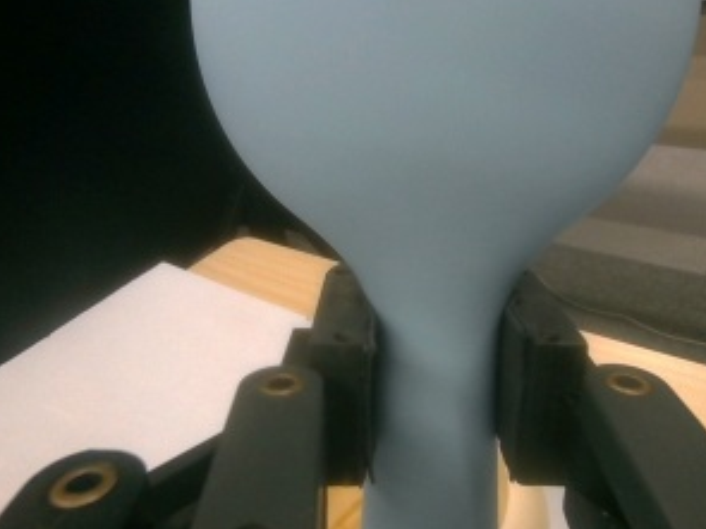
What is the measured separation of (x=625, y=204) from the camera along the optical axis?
1853 mm

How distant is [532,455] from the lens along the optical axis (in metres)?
0.078

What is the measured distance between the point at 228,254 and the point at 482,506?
0.519m

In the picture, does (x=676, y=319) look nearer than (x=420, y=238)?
No

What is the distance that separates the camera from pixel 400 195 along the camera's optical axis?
73 mm

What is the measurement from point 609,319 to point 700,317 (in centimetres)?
23.0

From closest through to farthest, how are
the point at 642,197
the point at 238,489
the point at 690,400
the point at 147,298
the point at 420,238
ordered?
1. the point at 238,489
2. the point at 420,238
3. the point at 690,400
4. the point at 147,298
5. the point at 642,197

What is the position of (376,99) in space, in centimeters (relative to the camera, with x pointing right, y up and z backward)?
(0.3, 2.1, -6.7)

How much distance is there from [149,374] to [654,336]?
4.366 feet

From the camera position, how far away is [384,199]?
0.244 ft

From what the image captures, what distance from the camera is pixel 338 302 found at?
0.090 m

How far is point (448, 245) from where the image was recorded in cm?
7.7

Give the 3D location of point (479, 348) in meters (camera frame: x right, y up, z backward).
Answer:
(0.021, -0.014, -0.085)

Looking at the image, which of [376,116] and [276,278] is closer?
[376,116]

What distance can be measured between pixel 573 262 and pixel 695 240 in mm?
397

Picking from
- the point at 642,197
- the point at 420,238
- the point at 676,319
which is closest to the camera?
the point at 420,238

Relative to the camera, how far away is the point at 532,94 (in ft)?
0.215

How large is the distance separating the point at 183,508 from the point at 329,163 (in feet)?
0.160

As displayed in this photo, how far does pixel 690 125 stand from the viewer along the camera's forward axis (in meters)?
1.411

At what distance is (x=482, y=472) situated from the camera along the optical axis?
0.088 meters

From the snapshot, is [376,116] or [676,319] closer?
[376,116]

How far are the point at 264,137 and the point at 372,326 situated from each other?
1.29 inches

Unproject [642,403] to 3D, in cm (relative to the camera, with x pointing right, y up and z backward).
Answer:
(3.8, -1.8, -6.5)
